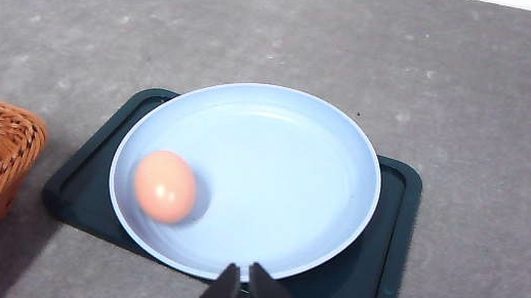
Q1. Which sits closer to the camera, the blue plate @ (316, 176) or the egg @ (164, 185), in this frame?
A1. the egg

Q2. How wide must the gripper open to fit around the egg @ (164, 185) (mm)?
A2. 43 millimetres

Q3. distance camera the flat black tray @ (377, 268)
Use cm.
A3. 32.2 centimetres

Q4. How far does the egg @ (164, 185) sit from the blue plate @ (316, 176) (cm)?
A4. 12.2 centimetres

